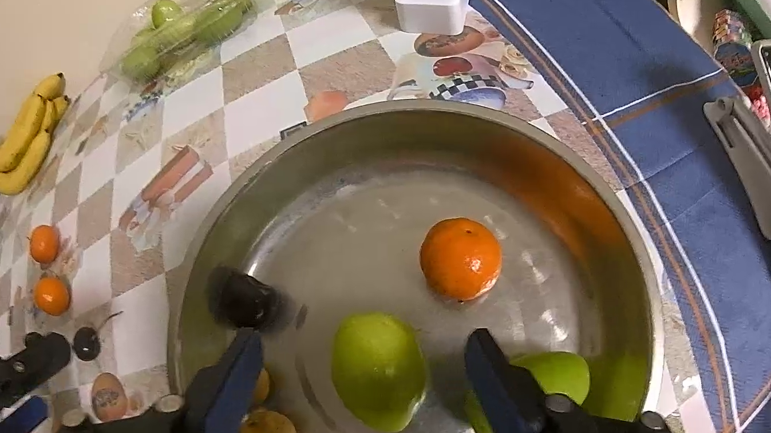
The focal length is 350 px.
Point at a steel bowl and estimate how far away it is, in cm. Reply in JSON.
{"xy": [329, 217], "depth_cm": 19.4}
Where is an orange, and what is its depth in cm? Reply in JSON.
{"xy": [459, 253], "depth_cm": 14.1}
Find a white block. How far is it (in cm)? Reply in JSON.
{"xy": [421, 13], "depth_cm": 21.4}
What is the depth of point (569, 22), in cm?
20.4
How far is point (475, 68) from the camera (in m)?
0.21
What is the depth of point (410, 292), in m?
0.17
